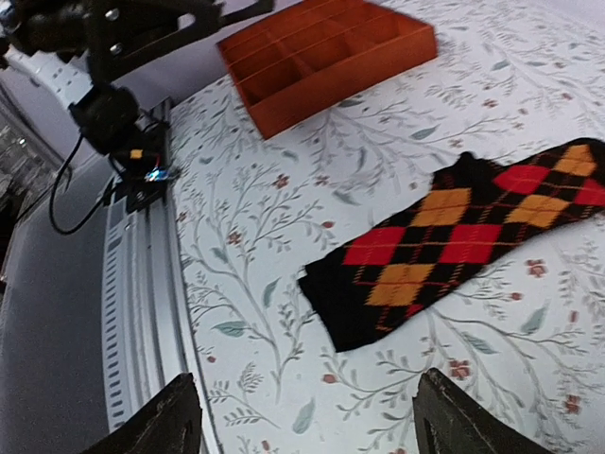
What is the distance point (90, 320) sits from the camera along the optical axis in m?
0.33

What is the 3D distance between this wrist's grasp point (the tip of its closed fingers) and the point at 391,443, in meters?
0.13

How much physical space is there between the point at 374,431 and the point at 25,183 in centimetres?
95.4

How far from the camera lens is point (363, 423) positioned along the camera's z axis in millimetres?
185

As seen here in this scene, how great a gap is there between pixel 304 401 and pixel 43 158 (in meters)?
0.75

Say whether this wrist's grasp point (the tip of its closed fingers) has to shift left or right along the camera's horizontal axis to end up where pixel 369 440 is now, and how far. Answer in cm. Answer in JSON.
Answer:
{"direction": "right", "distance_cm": 4.2}

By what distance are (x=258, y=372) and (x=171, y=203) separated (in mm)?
251

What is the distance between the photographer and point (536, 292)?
0.19m

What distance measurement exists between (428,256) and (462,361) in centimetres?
8.1

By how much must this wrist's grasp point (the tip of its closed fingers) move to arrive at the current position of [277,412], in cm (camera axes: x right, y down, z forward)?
(-2.1, 8.5, 11.5)

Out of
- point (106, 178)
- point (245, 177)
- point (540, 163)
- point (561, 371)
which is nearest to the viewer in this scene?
point (561, 371)

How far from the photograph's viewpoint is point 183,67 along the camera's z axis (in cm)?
57.7

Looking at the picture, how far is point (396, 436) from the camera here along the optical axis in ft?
0.57

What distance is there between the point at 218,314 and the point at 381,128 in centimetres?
25.2

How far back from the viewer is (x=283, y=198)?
1.065ft

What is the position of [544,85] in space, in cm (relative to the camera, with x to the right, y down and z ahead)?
(28.9, -16.7, 28.7)

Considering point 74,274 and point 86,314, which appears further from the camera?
point 74,274

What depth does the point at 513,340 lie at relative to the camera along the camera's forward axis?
17.8 centimetres

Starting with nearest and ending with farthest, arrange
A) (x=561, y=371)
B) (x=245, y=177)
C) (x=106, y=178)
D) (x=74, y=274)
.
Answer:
(x=561, y=371) → (x=245, y=177) → (x=74, y=274) → (x=106, y=178)

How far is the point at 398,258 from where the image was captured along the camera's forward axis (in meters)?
0.23

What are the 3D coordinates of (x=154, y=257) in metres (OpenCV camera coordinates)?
(-0.173, 0.038, 0.345)

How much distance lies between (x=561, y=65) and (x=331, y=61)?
0.33 meters

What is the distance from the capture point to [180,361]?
258 mm

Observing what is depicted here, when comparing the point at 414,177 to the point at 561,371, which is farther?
the point at 414,177

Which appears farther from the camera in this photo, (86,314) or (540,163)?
(86,314)

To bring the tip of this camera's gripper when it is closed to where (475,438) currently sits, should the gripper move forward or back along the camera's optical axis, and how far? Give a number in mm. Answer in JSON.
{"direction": "back", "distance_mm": 39}

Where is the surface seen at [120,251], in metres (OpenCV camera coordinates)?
(-0.240, 0.034, 0.373)
